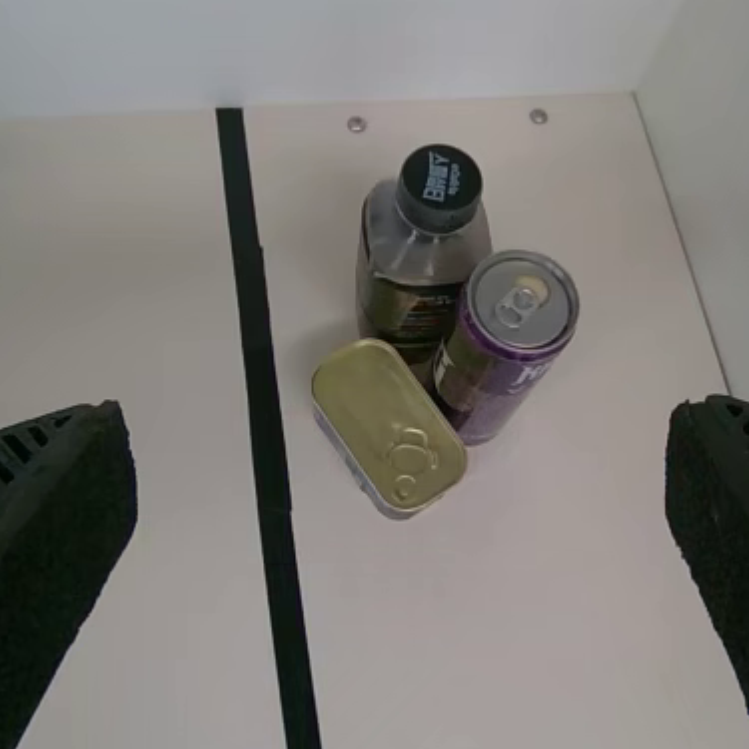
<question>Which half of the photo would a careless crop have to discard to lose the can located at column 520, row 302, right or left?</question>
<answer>right</answer>
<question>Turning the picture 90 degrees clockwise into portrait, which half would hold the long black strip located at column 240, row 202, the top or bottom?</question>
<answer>top</answer>
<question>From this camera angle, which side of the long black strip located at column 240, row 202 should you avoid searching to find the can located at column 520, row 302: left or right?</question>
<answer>left</answer>
